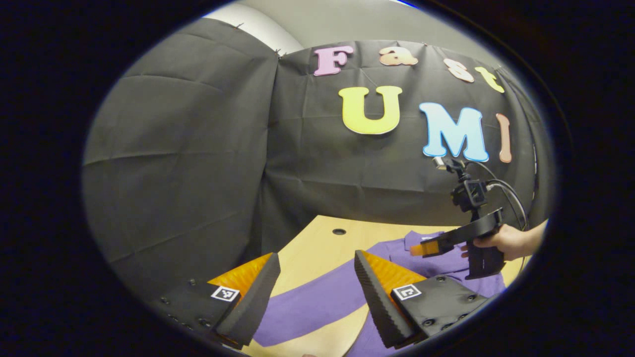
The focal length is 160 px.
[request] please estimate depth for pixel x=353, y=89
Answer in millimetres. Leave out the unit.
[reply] 737
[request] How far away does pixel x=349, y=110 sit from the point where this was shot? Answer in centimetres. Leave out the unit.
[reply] 76
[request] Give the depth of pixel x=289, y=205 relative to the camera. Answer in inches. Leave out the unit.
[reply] 37
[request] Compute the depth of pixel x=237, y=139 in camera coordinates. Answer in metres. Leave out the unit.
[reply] 0.80
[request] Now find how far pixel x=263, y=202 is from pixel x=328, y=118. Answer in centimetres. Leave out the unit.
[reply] 74
